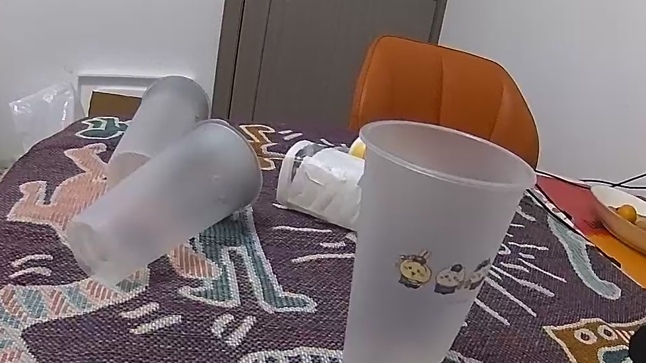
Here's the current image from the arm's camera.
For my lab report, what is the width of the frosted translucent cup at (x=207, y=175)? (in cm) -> 6.4 cm.
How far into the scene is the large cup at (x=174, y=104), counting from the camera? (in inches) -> 19.7 in.
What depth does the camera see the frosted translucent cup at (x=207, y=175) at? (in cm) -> 36.4 cm.
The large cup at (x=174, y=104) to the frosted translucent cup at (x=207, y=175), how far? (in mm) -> 177 mm.
